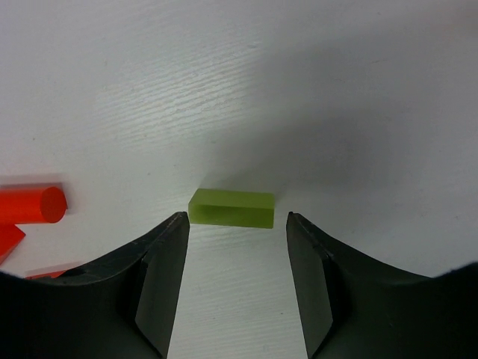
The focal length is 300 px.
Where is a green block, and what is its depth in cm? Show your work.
Position in the image: (218, 207)
Edge pixels: (189, 205), (273, 211)
Size in the image = sqrt((273 - 189)^2 + (211 - 205)^2) = 84 px
Real size: about 4.9 cm
Depth = focal length * real size / size in the image = 300 * 4.9 / 84 = 17.5 cm
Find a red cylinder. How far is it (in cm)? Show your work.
Position in the image: (24, 206)
Edge pixels: (32, 188), (33, 223)
Size in the image = sqrt((33 - 32)^2 + (223 - 188)^2) = 35 px
Real size: about 2.2 cm
Depth = focal length * real size / size in the image = 300 * 2.2 / 35 = 18.9 cm
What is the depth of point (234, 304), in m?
0.216
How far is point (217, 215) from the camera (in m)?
0.172
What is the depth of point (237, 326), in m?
0.222
